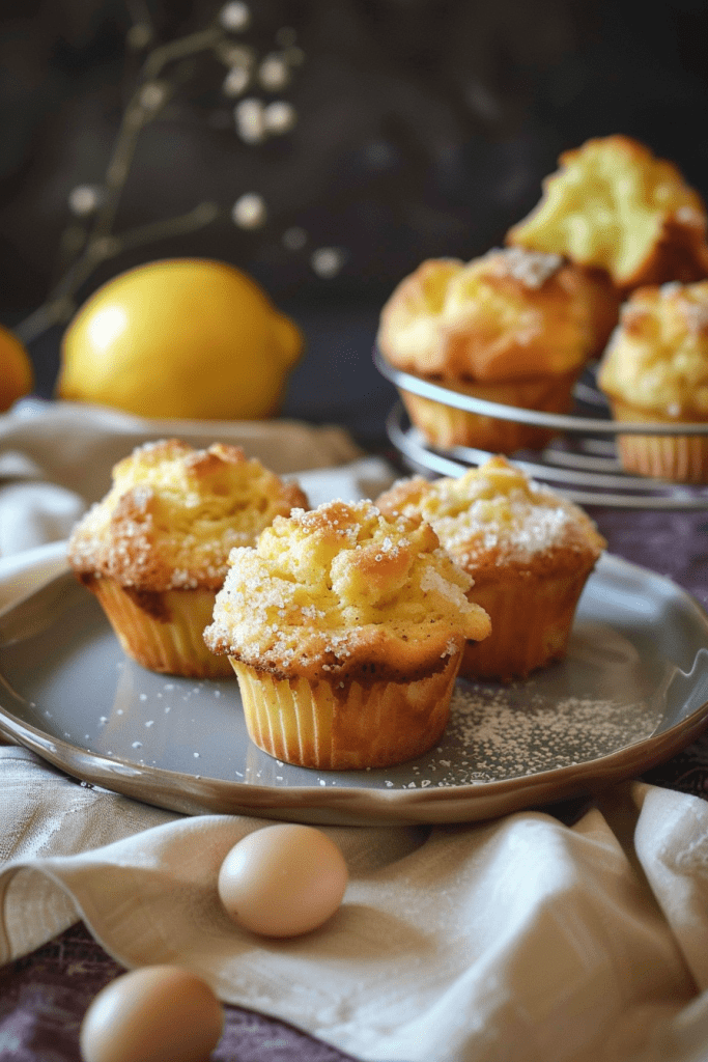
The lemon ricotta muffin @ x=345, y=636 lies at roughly 0.403 m from the camera.
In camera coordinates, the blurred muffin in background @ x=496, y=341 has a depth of 0.579 m.
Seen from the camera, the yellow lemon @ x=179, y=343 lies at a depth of 0.681 m.
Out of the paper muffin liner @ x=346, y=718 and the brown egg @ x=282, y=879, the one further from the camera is the paper muffin liner.
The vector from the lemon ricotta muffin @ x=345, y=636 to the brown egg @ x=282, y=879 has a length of 0.071 m.
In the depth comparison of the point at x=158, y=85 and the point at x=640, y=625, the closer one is the point at x=640, y=625.
